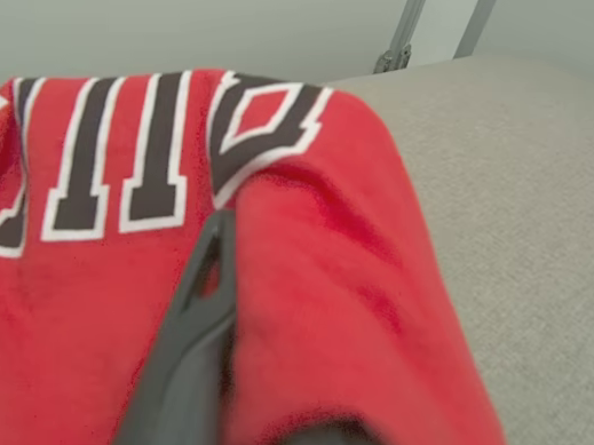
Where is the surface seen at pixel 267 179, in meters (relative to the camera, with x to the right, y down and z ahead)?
(-0.005, -0.007, 0.096)

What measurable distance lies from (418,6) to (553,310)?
34.61 inches

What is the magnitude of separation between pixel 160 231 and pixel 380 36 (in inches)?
40.38

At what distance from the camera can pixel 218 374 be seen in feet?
0.23

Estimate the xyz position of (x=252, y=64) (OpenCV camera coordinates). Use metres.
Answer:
(-0.070, -0.241, 0.839)

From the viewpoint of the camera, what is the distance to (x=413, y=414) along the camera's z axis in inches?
2.64

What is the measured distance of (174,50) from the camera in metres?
0.72

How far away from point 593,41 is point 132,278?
986mm

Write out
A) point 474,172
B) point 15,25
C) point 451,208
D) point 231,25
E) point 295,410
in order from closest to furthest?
point 295,410, point 451,208, point 474,172, point 15,25, point 231,25

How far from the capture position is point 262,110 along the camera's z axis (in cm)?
10.8

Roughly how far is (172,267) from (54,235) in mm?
24

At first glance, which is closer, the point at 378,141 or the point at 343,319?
the point at 343,319

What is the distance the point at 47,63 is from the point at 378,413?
0.64 metres

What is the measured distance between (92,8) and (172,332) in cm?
62.0

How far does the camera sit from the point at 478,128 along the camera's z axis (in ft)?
1.65

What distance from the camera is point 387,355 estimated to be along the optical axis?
72mm

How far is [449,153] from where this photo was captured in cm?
44.5

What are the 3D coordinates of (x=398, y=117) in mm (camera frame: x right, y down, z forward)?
(87, -91, 490)

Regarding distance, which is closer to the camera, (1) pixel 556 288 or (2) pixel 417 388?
(2) pixel 417 388

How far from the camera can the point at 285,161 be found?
9.5 centimetres

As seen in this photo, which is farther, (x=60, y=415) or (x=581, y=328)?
(x=581, y=328)

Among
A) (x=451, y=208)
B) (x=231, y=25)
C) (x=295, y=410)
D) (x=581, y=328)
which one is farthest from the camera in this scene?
(x=231, y=25)

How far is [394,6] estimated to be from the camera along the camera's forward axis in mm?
1018
